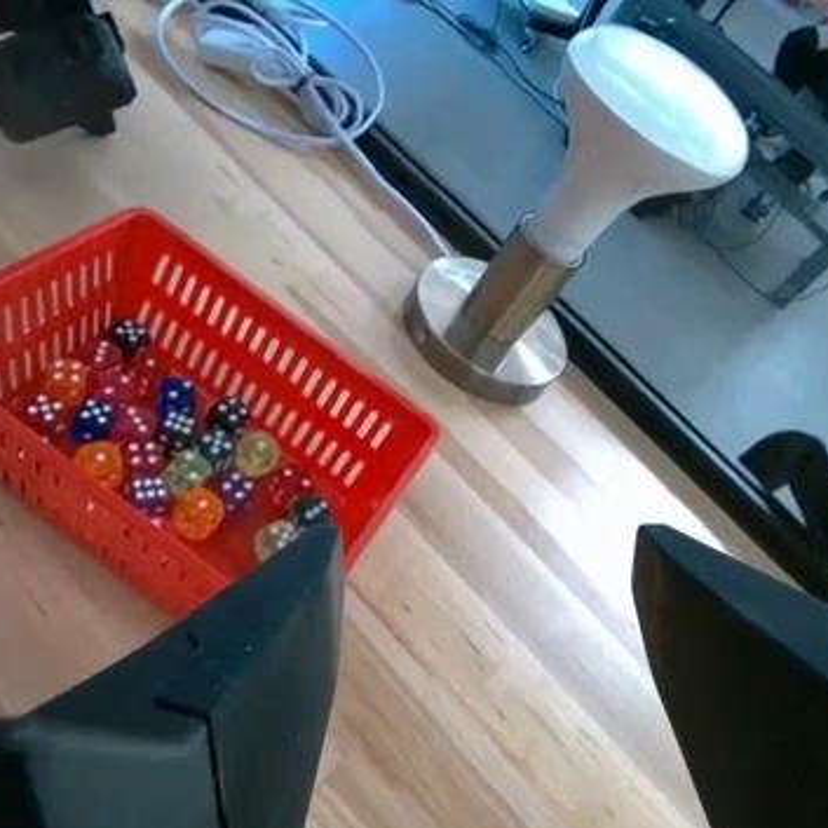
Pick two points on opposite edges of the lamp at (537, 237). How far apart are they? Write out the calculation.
Physical span ≈ 19.2 cm
Edges: (429, 360), (692, 63)
Span in pixels = √((692 - 429)² + (360 - 63)²) = 397 px
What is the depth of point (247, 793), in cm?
6.6
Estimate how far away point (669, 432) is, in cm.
46.1
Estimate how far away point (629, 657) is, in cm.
35.4
